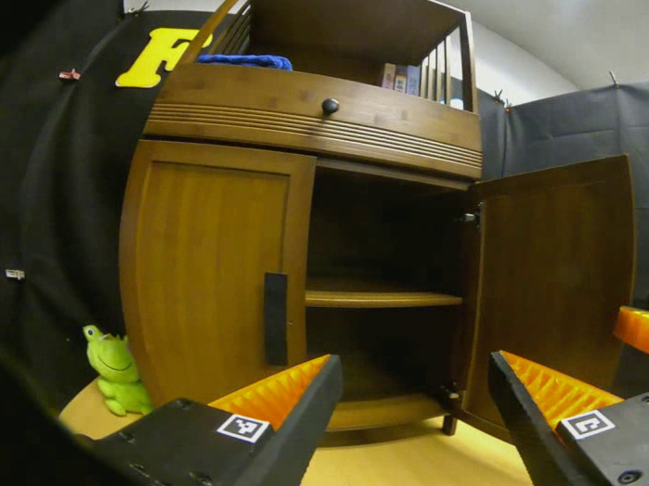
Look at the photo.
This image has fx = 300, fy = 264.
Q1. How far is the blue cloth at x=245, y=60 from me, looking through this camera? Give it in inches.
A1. 17.7 inches

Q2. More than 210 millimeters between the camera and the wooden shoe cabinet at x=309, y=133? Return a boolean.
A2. true

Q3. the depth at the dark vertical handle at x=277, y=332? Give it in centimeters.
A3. 39.5 centimeters

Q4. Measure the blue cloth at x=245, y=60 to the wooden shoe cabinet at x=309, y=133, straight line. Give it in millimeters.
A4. 241 millimeters

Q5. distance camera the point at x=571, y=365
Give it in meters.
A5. 0.243 meters

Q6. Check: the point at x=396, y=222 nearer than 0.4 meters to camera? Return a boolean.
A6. false

